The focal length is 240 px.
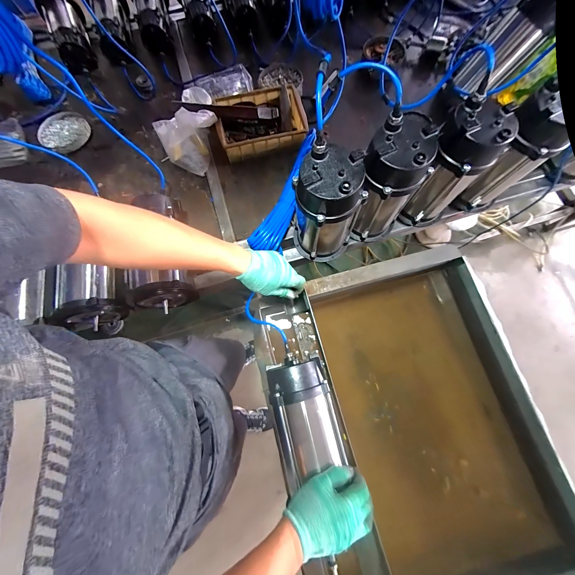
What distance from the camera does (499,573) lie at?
528mm

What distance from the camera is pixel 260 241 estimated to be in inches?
23.70

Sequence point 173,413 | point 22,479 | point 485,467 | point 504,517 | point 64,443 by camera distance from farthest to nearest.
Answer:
point 485,467 > point 504,517 > point 173,413 > point 64,443 > point 22,479

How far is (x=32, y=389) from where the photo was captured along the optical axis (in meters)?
0.17

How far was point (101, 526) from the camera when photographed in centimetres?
20.3

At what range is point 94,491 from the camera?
0.20m

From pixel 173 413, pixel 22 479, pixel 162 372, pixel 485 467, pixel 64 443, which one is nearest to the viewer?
pixel 22 479

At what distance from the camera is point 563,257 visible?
56.55 inches

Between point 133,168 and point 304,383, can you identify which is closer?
point 304,383

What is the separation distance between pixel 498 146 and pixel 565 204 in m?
1.44

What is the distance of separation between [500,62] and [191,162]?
842mm

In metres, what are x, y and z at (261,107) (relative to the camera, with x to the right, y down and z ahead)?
(-0.074, -0.503, 0.679)

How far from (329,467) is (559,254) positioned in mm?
1927

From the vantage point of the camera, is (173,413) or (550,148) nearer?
(173,413)

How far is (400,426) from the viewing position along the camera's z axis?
27.98 inches

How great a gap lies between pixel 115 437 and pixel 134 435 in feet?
0.10

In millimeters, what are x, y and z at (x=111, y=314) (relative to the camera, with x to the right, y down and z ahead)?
(-394, 61, 544)

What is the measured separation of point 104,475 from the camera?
214 mm

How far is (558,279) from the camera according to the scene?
1351 millimetres

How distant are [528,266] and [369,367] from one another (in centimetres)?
133.6

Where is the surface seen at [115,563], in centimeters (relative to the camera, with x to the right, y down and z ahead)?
(-14.5, 23.3, 20.5)

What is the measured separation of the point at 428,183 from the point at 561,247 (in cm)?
155.5

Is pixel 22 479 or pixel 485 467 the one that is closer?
pixel 22 479
